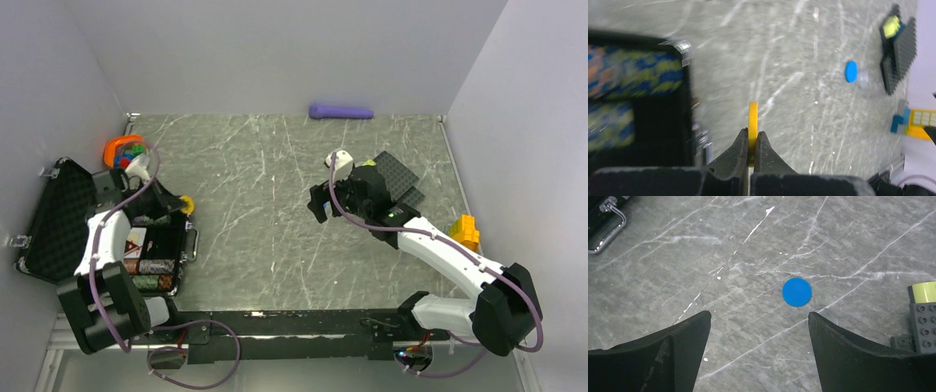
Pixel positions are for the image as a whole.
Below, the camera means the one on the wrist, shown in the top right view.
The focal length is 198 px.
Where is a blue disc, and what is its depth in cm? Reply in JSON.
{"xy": [851, 71], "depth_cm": 45.8}
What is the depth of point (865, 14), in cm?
47.7
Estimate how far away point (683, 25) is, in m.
0.219
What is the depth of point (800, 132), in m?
0.371
